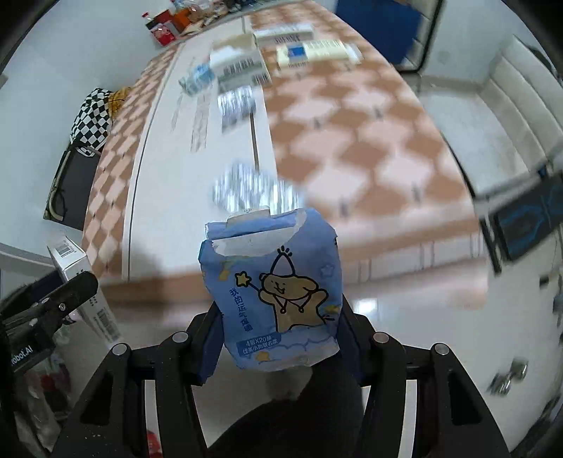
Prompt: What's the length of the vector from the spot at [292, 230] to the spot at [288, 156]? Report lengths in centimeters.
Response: roughly 17.7 centimeters

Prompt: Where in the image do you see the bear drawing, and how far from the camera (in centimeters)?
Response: [274, 299], 9.0 centimeters

